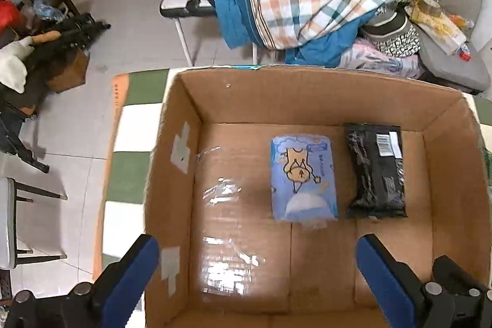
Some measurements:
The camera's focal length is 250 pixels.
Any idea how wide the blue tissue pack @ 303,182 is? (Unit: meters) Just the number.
0.071

